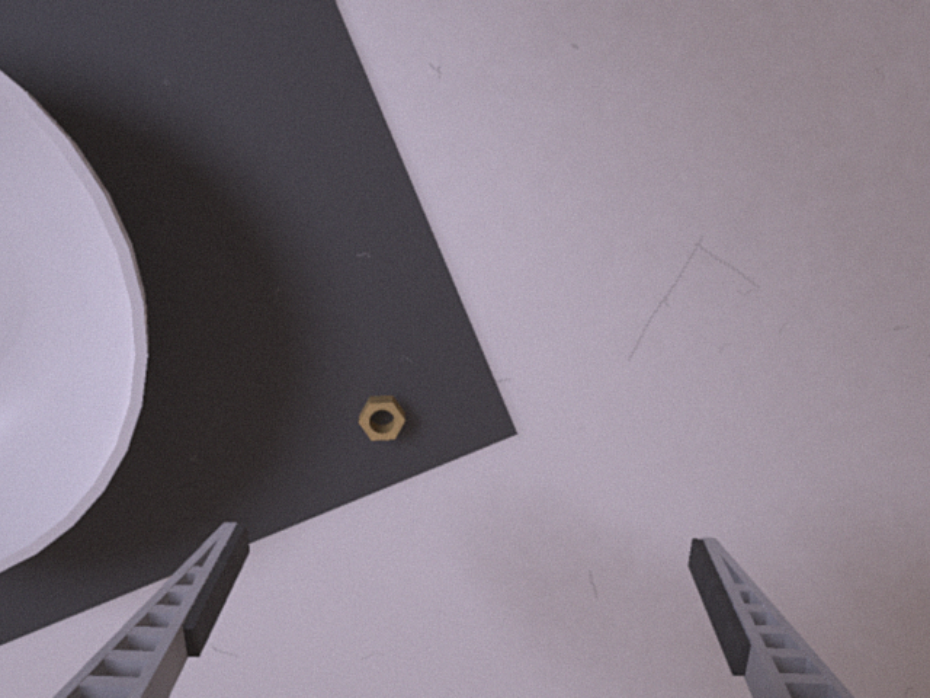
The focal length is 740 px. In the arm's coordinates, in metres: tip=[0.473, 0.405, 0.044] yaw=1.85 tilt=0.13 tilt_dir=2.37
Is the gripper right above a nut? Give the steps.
Nut: pixel (379, 429)
Going straight down, the gripper lands at: (445, 403)
Offset right in the picture ~ -0.022 m
Offset up in the picture ~ -0.007 m
Picture right, in the arm's axes = (cos(yaw), sin(yaw)) = (cos(1.85), sin(1.85)) = (-0.276, 0.961)
Picture up, in the arm's axes = (-sin(yaw), cos(yaw)) = (-0.961, -0.276)
Move = offset right * picture right + offset up * picture up = -0.022 * (-0.276, 0.961) + (-0.007) * (-0.961, -0.276) = (0.013, -0.019) m
New position = tip + move = (0.473, 0.405) + (0.013, -0.019) = (0.486, 0.386) m
Length of the move = sqrt(0.013**2 + (-0.019)**2) = 0.023 m
Lined up (within 0.02 m)? 0.023 >= 0.02, so no
